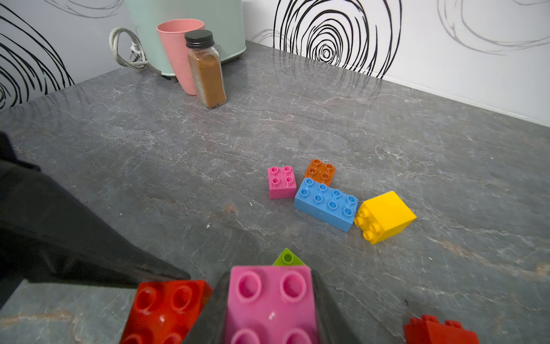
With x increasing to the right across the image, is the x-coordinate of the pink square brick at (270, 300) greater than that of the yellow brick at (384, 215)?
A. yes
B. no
B. no
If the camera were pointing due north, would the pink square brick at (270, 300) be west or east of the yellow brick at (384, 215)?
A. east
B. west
B. west
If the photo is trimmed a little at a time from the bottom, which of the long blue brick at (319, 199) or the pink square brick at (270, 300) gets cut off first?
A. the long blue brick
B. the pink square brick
B. the pink square brick
